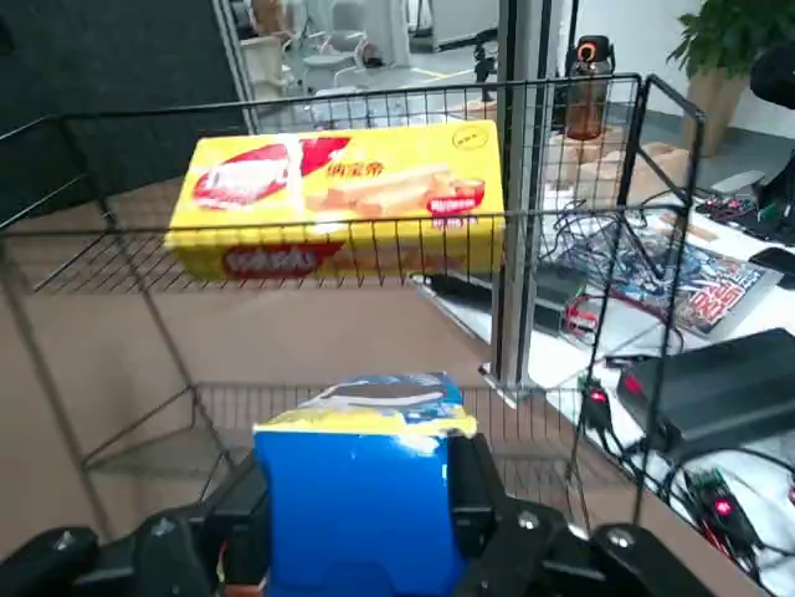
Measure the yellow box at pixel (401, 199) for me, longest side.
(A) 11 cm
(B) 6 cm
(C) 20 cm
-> (C)
